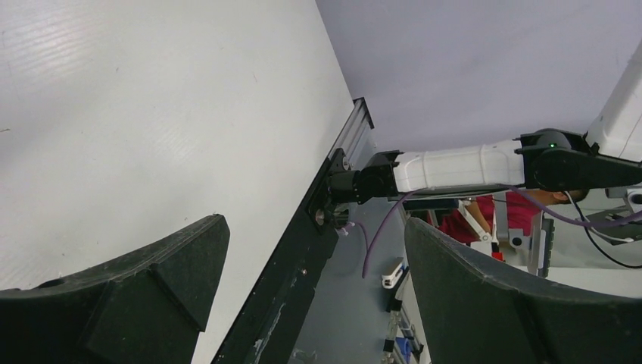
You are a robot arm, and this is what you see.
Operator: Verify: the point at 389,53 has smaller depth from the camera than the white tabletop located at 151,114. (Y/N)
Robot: N.
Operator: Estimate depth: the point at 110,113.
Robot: The camera is separated from the point at 110,113 by 306 millimetres.
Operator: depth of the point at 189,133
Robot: The camera is separated from the point at 189,133 by 381 millimetres.
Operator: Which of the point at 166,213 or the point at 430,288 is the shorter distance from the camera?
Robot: In the comparison between the point at 166,213 and the point at 430,288, the closer to the camera is the point at 430,288.
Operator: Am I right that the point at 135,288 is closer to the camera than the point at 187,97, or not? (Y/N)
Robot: Y.
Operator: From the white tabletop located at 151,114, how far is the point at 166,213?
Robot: Going straight from the white tabletop located at 151,114 to the point at 166,213 covers 105 millimetres.
